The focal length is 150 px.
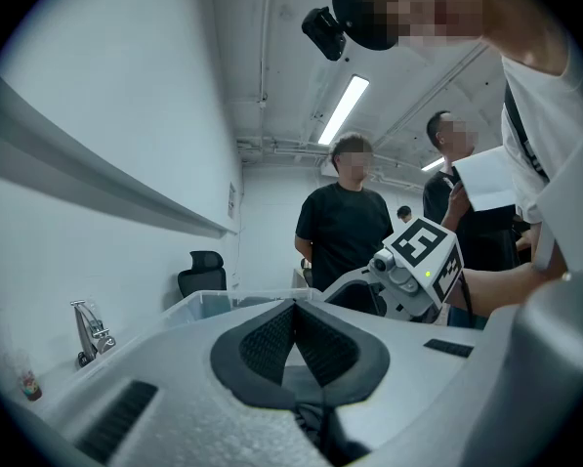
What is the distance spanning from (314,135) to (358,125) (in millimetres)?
883

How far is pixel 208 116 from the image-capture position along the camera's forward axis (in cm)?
106.4

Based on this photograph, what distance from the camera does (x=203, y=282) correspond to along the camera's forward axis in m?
1.075

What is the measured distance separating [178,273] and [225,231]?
4.255 feet

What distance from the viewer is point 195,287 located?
3.219 feet

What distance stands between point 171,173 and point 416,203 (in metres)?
5.846

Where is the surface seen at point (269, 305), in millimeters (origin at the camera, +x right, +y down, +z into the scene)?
(-16, 52, 101)

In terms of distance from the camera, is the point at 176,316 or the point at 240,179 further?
the point at 240,179

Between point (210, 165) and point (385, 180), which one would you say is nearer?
point (210, 165)

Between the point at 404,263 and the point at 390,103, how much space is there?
10.030 feet

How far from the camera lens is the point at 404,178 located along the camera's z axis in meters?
3.484

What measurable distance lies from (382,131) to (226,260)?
3902mm

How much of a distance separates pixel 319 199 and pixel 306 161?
3019mm

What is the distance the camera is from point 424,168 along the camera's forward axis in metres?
2.660

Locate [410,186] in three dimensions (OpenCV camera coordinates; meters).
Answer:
(3.506, -1.357, 3.497)

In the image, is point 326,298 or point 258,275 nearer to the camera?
point 326,298

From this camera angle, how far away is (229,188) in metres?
2.100

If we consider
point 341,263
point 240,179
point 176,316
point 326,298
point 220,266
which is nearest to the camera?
point 326,298

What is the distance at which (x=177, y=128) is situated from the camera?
2.191 feet

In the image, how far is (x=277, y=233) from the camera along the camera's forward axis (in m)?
3.106

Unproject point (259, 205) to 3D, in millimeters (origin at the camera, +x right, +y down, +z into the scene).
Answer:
(-696, -599, 3102)

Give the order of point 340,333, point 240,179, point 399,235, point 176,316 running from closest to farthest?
point 340,333
point 399,235
point 176,316
point 240,179

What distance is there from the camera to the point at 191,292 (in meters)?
0.929
